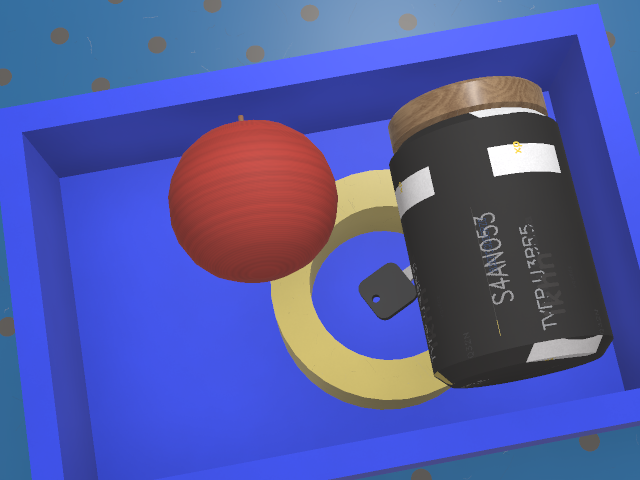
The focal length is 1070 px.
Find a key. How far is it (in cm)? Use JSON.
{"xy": [389, 290], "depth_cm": 51.4}
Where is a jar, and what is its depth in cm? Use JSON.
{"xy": [495, 234], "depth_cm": 43.9}
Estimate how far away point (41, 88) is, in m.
0.60
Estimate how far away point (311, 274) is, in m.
0.53
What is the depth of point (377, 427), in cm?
54.6
